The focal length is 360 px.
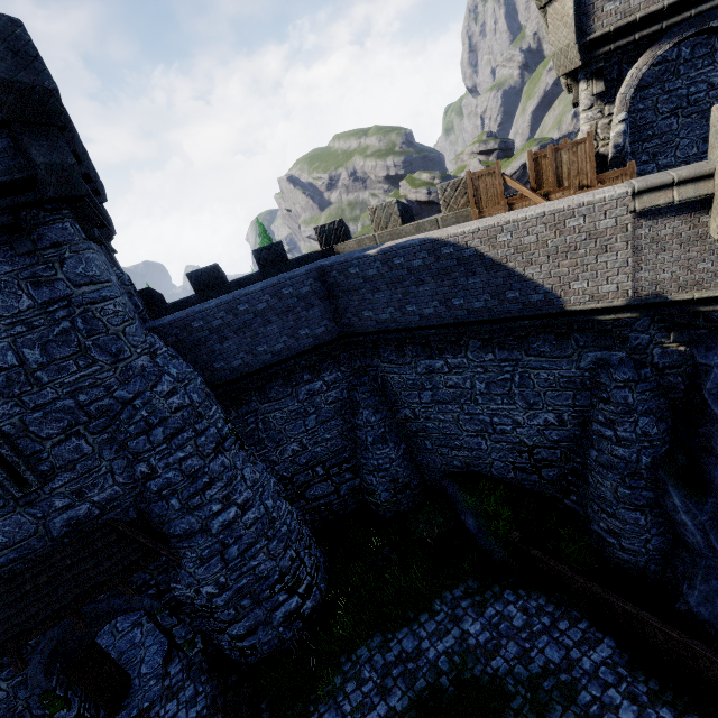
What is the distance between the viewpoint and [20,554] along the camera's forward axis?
29.2 ft

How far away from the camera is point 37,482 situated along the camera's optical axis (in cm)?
870

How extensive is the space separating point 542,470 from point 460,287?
7278 millimetres

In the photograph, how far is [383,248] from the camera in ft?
35.0

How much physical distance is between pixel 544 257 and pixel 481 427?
637 centimetres

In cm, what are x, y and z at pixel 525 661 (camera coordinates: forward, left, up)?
(939, -436, -791)

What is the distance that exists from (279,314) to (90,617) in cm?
1094

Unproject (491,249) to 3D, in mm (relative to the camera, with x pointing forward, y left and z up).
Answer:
(9258, -3428, 2821)

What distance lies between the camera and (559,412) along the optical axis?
11156 mm

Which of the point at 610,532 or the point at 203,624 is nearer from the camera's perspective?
the point at 610,532

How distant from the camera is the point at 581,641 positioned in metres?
9.43

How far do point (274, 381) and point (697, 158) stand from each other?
1718 cm

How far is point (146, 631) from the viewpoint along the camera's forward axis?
13.7m

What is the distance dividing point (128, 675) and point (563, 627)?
46.3 feet

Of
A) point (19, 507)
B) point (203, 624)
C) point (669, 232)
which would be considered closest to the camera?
point (669, 232)

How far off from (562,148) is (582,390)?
7.23m

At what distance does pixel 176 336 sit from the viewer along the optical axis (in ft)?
37.4

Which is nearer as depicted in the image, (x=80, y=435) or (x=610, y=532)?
(x=80, y=435)

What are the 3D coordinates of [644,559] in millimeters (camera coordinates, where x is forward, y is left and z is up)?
(10312, -8202, -5752)

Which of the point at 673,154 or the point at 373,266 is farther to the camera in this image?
the point at 673,154

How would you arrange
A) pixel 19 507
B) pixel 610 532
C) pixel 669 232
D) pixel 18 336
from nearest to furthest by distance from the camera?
1. pixel 669 232
2. pixel 18 336
3. pixel 19 507
4. pixel 610 532

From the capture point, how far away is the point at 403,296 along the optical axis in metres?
11.1

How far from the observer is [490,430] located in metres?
12.7
